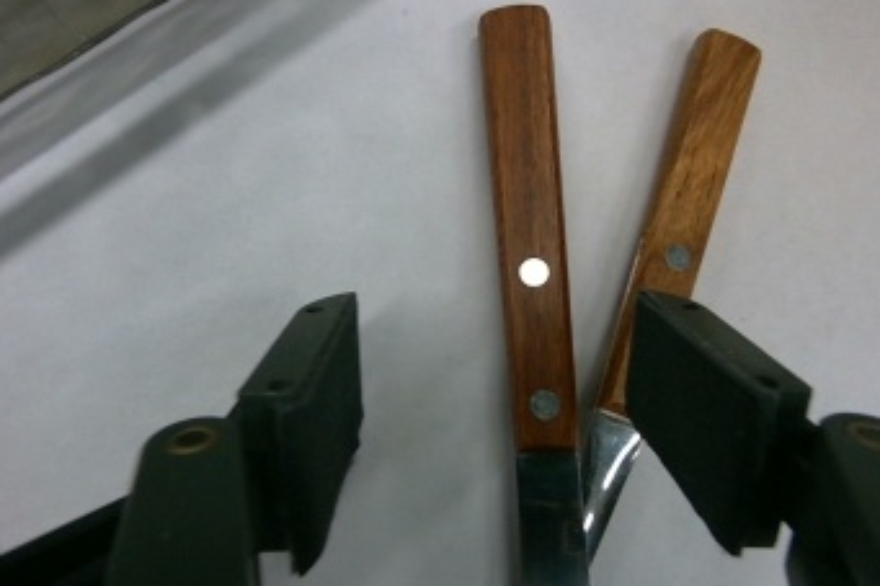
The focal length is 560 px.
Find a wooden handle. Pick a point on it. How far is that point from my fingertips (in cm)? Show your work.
Where the fingertips would meet: pixel (499, 332), depth ≈ 11.4 cm
Wooden handle: pixel (514, 29), depth ≈ 12.4 cm
Forward = object depth - fingertip depth = 12.4 - 11.4 = 1.0 cm
Right of the fingertips ≈ 0.5 cm
Down from the fingertips ≈ -6.7 cm
Distance = √(forward² + right² + down²) = √(1.0² + 0.5² + (-6.7)²) = 6.8 cm
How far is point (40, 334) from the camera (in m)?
0.109
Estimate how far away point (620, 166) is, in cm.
13.7
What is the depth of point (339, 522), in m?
0.115
